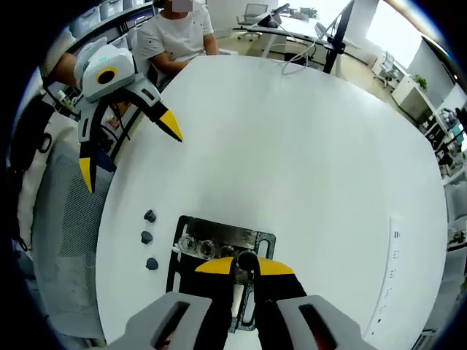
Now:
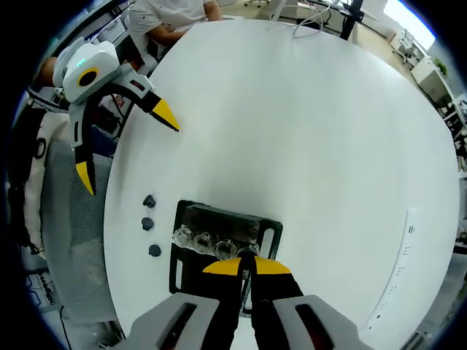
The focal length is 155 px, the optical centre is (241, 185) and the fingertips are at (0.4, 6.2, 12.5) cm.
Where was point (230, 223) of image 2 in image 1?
[231, 230]
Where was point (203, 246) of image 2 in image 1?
[206, 251]
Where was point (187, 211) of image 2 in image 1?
[190, 222]
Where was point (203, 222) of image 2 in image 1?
[206, 230]
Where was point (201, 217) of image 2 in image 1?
[202, 226]
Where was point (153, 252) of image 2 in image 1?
[151, 265]
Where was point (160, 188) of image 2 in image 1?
[159, 203]
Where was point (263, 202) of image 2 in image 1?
[257, 216]
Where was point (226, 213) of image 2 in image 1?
[225, 224]
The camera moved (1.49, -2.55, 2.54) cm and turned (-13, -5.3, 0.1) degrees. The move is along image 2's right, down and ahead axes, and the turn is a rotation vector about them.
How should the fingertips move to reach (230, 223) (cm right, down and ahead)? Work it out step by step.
Match in image 1: (231, 230)
Lens distortion: small
Corrected for the turn = (231, 230) rotated by (13, 5.3, -0.1) degrees = (246, 194)
Shift in y = 194 - 223 = -29 px
Pixels from centre = 194 - 185 = 9 px
Depth = (focal length * move down - pixels from centre * move ahead) / shift = (155 * (-2.55) - 9 * 2.54) / (-29) = (-395.25 - 22.86) / (-29) = -418.11 / (-29) = 14.4 cm
Right of the camera ≈ -1.0 cm
Down from the camera ≈ 3.7 cm
From the fingertips = (right, down, depth) - fingertips = (-1.0, 3.7, 14.4) - (0.4, 6.2, 12.5) = (-1.4, -2.5, 1.9) cm
Would closing now pinch that exact spot? no
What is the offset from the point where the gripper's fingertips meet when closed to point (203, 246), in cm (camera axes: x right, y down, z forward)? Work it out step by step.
Match in image 1: (206, 251)
Lens distortion: small
Corrected for the turn = (206, 251) rotated by (13, 5.3, -0.1) degrees = (223, 212)
Shift in y = 212 - 246 = -34 px
Pixels from centre = 212 - 185 = 27 px
Depth = (focal length * move down - pixels from centre * move ahead) / shift = (155 * (-2.55) - 27 * 2.54) / (-34) = (-395.25 - 68.58) / (-34) = -463.83 / (-34) = 13.6 cm
Right of the camera ≈ -3.6 cm
Down from the camera ≈ 5.9 cm
From the fingertips = (right, down, depth) - fingertips = (-3.6, 5.9, 13.6) - (0.4, 6.2, 12.5) = (-4.0, -0.3, 1.1) cm
Would closing now pinch that exact spot? maybe
